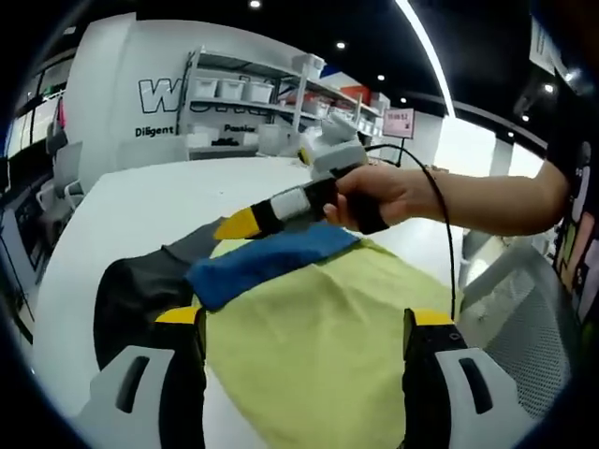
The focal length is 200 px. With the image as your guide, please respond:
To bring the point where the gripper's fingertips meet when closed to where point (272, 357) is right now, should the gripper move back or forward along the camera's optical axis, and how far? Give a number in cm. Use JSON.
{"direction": "forward", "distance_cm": 3.2}

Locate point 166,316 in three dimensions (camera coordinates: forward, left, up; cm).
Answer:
(8.1, 7.6, -5.1)

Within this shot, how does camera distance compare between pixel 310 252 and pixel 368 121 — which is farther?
pixel 368 121

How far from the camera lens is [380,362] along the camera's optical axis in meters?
0.16

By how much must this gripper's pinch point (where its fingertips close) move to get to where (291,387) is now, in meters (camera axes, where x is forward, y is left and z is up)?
(0.006, 0.008, -0.093)

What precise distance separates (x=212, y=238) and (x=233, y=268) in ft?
0.35

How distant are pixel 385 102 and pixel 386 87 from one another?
45.1 centimetres

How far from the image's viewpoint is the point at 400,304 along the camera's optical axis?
0.24 m

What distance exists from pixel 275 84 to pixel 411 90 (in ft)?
11.79

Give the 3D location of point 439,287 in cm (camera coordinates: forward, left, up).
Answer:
(28.0, -24.1, -11.3)

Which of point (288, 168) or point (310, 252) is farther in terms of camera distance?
point (288, 168)

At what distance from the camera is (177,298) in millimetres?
177

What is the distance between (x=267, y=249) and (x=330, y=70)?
443.6cm

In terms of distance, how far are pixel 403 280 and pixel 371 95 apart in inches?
211.68

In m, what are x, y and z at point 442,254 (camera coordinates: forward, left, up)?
(0.402, -0.343, -0.077)

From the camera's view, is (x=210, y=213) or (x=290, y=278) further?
(x=210, y=213)

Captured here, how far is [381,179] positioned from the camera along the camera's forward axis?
0.20 m

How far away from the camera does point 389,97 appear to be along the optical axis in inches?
171.31

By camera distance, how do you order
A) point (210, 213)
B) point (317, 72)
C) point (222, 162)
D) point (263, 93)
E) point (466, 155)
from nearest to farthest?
point (210, 213) → point (222, 162) → point (263, 93) → point (317, 72) → point (466, 155)

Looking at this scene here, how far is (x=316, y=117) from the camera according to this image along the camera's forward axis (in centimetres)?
276.2

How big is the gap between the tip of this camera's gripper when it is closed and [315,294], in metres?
0.13

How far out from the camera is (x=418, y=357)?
2.43 inches

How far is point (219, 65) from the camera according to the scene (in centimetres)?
176.4

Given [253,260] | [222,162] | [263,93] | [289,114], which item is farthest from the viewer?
[289,114]

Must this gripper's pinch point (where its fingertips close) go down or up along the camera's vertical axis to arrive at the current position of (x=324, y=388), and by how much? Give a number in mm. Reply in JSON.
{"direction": "down", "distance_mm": 97}

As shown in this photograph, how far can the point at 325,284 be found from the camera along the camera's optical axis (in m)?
0.26

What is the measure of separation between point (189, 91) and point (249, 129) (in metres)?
1.36
